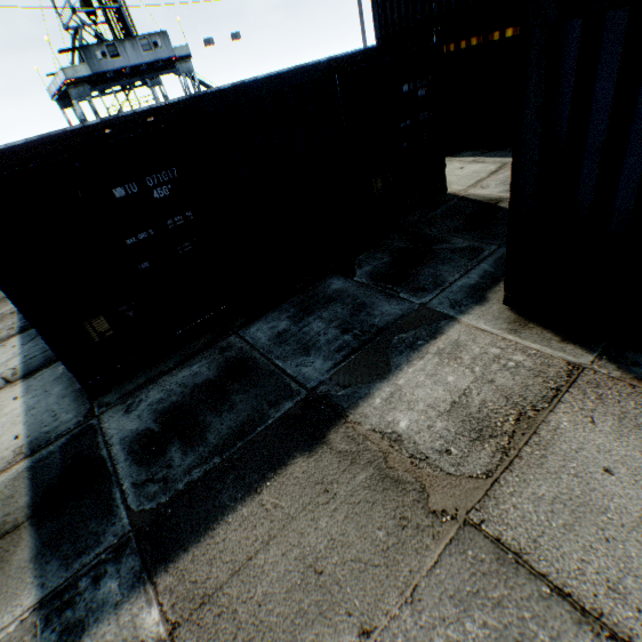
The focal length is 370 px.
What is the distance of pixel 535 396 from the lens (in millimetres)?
3466

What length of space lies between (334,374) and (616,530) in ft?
8.83

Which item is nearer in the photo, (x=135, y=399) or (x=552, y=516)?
(x=552, y=516)

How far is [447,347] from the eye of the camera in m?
4.25

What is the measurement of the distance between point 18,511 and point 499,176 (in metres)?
9.94

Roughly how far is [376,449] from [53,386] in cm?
495

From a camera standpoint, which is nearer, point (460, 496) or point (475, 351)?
point (460, 496)

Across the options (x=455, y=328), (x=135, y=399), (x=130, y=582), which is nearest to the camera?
(x=130, y=582)

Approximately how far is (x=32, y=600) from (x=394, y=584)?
115 inches

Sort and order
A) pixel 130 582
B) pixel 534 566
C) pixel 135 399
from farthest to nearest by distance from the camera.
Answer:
pixel 135 399 → pixel 130 582 → pixel 534 566

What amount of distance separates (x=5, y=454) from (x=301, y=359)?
12.4 ft

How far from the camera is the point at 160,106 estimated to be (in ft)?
13.9

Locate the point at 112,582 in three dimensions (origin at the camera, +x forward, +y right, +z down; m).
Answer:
(2.98, -1.67, 2.09)

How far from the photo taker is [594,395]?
131 inches

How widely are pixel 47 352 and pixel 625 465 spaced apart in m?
7.93

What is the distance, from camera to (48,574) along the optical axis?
124 inches

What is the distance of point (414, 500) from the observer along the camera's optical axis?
2.96m

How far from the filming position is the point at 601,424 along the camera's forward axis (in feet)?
10.2

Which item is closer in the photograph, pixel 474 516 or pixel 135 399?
pixel 474 516

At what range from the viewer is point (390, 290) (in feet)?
18.0

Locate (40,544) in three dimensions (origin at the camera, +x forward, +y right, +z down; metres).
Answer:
(3.40, -2.57, 2.05)

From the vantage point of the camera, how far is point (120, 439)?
4251 mm

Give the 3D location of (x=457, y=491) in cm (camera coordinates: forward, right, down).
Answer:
(294, 108, 135)
